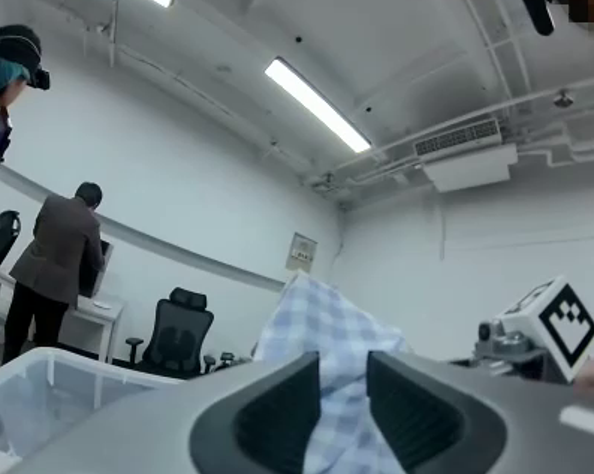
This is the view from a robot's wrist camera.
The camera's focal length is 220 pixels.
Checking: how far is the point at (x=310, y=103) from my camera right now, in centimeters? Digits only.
181.1
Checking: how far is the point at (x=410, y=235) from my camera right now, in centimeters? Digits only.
273.3
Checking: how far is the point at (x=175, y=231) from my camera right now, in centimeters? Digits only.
249.7
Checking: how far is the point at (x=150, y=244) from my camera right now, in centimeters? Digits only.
239.0
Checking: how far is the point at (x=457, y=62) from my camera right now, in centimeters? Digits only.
141.5
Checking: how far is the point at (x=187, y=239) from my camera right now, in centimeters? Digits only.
256.1
